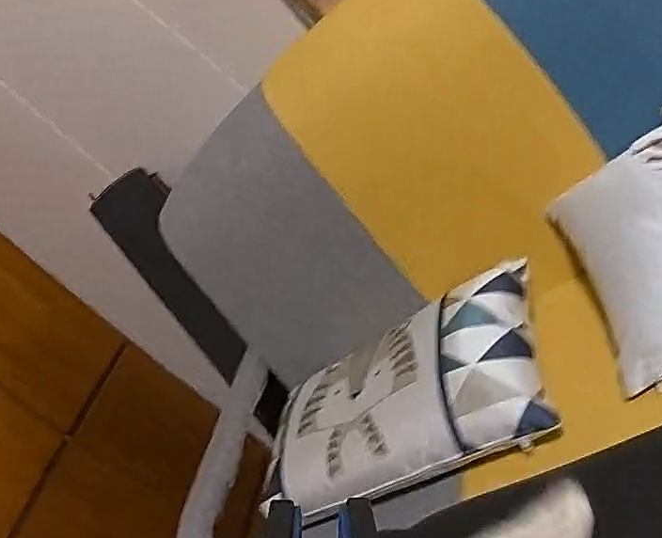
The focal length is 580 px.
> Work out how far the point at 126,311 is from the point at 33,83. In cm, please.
68.1 centimeters.
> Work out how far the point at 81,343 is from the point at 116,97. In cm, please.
67.3 centimeters.
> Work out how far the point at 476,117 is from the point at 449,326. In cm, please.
30.9 centimeters.
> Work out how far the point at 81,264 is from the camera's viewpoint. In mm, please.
1482 millimeters.
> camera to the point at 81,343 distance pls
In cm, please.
146.7 centimeters.
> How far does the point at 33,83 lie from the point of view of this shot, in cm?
120.3 centimeters.
